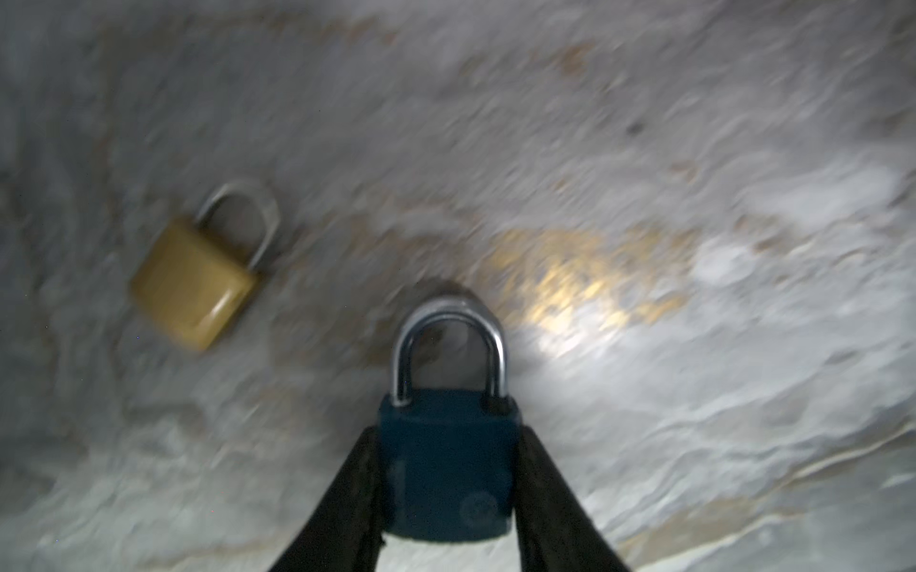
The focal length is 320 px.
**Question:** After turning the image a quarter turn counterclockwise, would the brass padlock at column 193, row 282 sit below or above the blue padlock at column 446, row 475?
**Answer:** below

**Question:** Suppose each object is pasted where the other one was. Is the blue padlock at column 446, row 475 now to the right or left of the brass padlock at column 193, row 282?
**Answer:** left

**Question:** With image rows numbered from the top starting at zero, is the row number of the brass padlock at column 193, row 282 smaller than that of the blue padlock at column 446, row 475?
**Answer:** yes

